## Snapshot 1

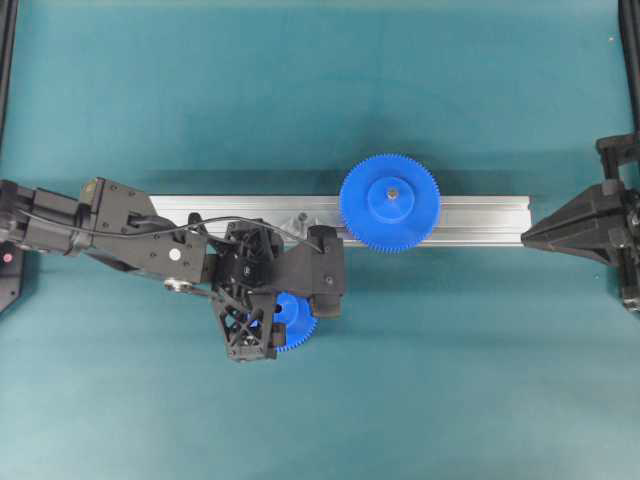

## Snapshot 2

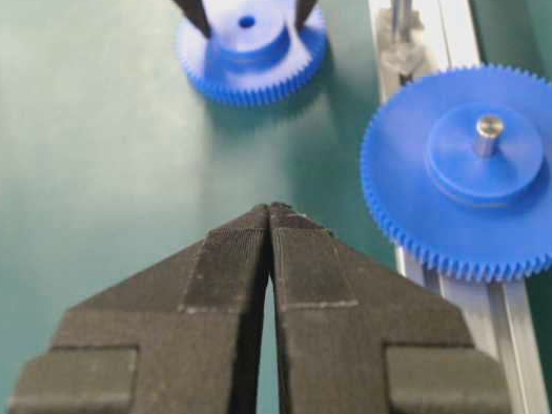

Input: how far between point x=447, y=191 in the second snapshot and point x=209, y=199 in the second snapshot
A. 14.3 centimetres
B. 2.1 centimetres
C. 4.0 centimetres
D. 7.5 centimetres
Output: A
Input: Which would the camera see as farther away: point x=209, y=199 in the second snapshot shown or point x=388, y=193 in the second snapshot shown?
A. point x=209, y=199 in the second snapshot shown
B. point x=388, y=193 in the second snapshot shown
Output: A
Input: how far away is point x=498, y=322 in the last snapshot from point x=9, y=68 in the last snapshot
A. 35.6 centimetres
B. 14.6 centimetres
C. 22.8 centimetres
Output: A
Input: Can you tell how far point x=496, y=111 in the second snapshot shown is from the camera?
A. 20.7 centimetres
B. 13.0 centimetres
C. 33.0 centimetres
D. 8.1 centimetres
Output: C
